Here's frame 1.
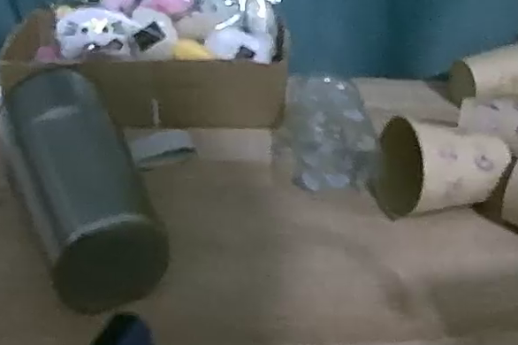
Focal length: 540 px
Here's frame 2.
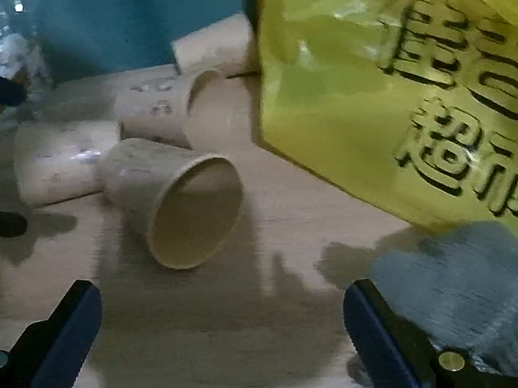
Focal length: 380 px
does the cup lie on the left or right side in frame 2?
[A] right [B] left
[B] left

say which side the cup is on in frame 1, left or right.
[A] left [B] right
[B] right

